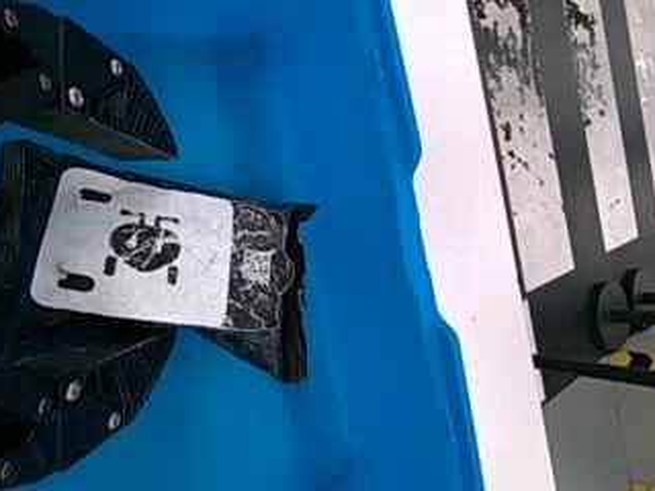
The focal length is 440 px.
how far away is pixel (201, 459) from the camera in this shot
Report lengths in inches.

8.9 inches

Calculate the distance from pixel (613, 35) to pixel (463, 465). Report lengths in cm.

290.7 centimeters

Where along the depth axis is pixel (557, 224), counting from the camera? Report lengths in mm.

1913 millimeters

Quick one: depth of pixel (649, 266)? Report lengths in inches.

96.8 inches

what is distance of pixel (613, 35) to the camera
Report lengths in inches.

94.1 inches

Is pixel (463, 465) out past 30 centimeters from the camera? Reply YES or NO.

NO

